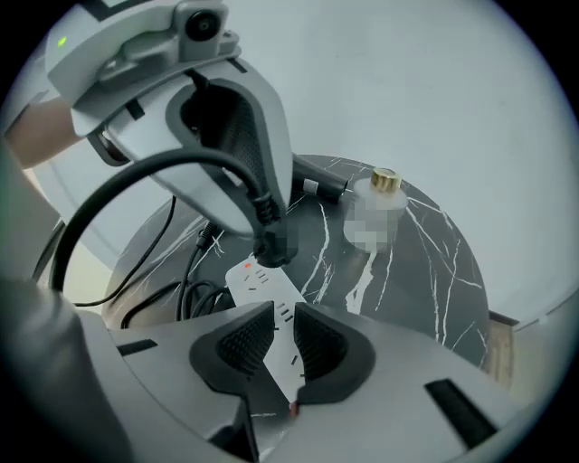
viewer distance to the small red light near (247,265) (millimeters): 138
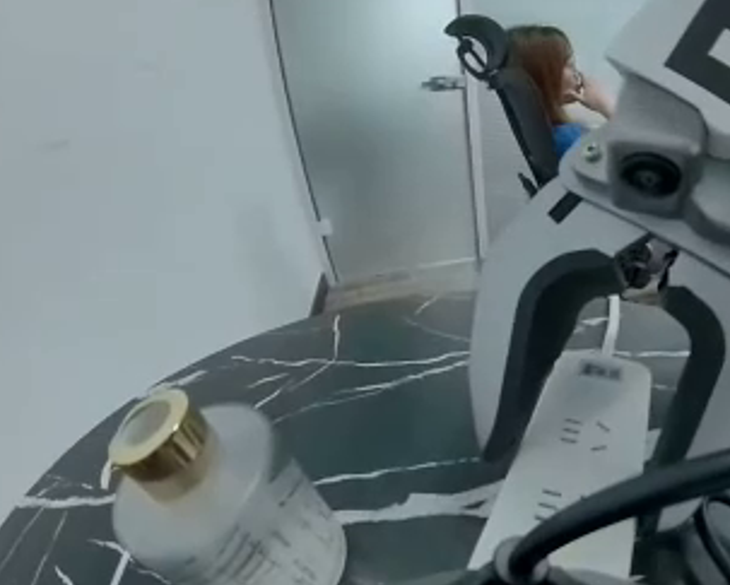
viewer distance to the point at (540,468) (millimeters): 118
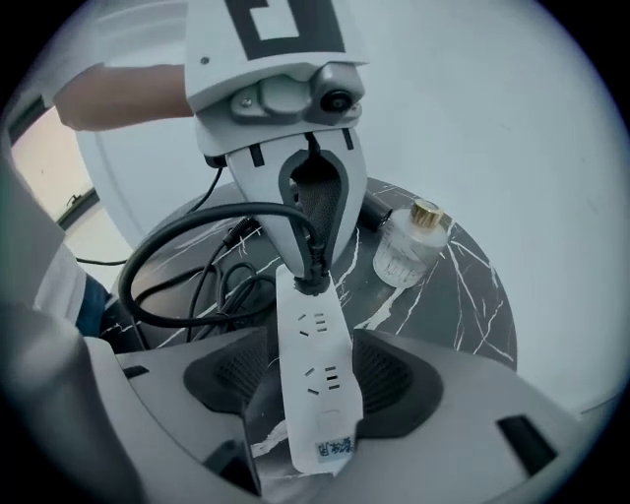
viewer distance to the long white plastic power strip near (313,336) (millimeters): 103
